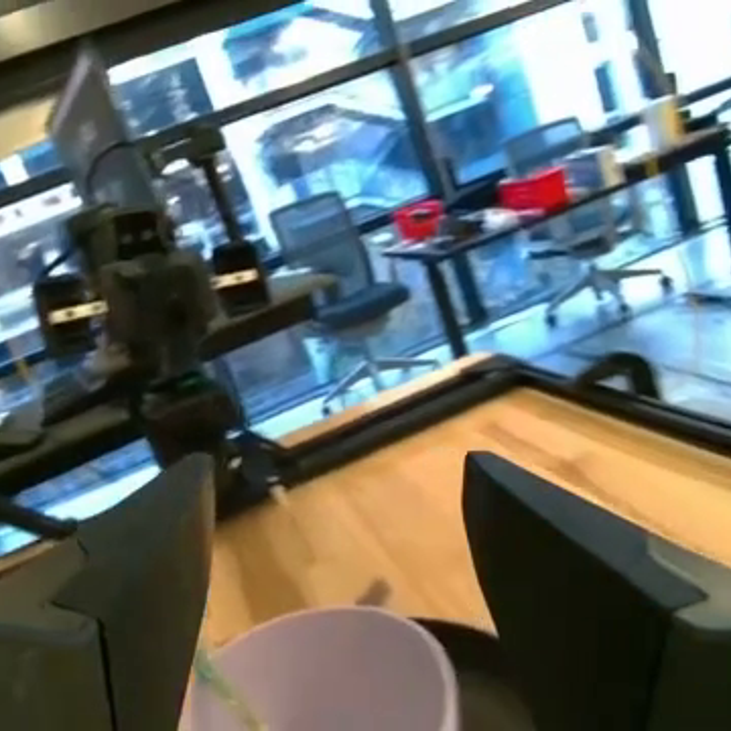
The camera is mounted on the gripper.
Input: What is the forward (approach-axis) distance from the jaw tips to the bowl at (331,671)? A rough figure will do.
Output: 18 centimetres
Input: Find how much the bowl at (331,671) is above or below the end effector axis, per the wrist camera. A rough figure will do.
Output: 22 centimetres down
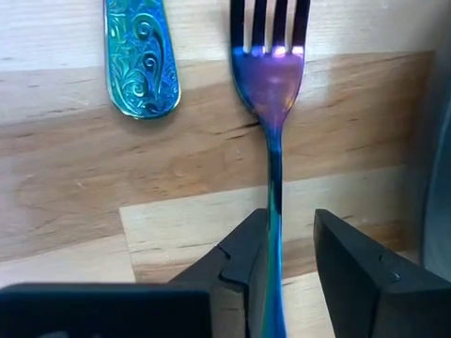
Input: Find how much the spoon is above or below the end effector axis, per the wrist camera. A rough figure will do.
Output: 6 centimetres up
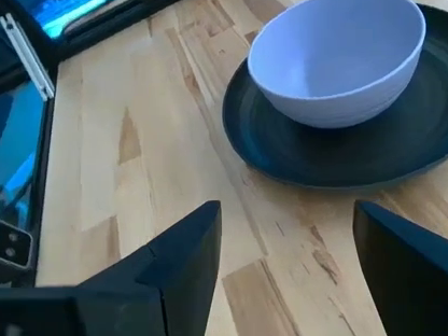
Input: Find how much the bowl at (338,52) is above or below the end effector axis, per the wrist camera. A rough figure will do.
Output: 3 centimetres up
